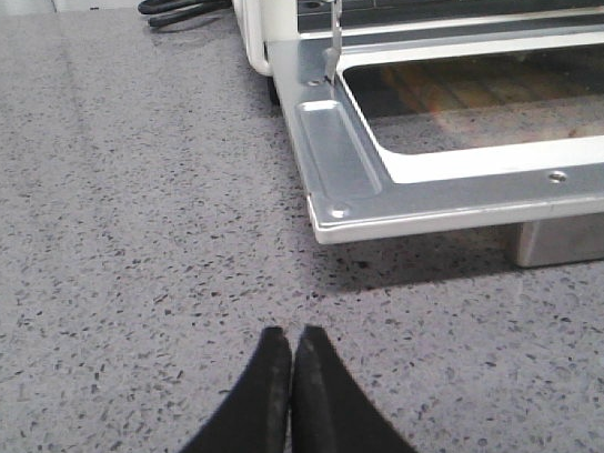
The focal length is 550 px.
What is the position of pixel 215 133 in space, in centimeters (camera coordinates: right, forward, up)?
(-4.8, 30.4, 5.2)

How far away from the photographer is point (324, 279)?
20.2cm

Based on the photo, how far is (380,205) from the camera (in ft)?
0.59

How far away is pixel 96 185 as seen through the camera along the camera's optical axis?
0.27 meters

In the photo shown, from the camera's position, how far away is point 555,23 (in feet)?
1.01

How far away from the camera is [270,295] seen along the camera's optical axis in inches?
7.77

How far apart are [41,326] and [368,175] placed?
0.412 feet

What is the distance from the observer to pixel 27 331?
191 millimetres

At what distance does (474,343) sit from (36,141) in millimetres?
261

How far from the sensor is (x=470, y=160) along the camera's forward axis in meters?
0.20

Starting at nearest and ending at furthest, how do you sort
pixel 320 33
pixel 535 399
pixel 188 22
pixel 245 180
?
pixel 535 399 → pixel 245 180 → pixel 320 33 → pixel 188 22

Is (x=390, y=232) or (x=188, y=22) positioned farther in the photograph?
(x=188, y=22)

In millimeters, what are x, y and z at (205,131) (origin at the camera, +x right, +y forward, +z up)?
(-54, 307, 54)

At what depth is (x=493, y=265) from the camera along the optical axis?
0.20 m

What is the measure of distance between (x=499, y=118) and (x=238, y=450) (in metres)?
0.27

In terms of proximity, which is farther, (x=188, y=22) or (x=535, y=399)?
(x=188, y=22)

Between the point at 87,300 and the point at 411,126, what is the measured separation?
0.608 ft

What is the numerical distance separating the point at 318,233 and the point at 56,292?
105mm

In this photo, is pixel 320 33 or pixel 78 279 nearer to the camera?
pixel 78 279

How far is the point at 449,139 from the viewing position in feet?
0.92

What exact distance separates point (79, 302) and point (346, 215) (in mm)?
104

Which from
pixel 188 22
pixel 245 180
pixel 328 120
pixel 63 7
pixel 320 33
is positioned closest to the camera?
pixel 328 120

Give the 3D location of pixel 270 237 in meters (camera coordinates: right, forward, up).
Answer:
(-0.013, 0.225, -0.004)
